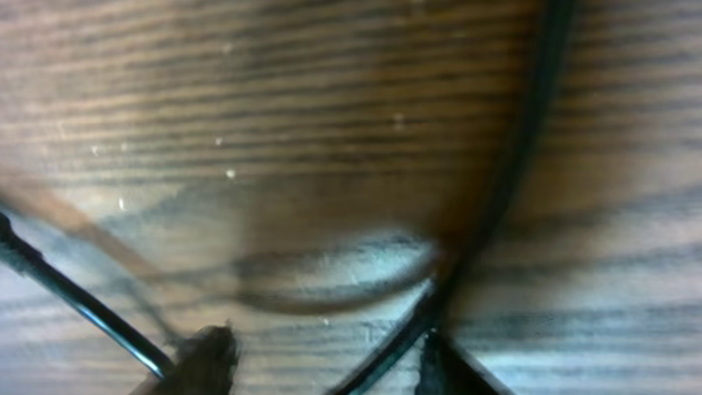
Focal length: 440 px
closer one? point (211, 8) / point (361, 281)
point (211, 8)

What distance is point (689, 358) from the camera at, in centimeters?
8.4

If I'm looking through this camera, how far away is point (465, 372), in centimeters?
7.2

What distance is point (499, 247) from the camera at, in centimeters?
8.3

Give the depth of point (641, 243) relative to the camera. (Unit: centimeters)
7.5

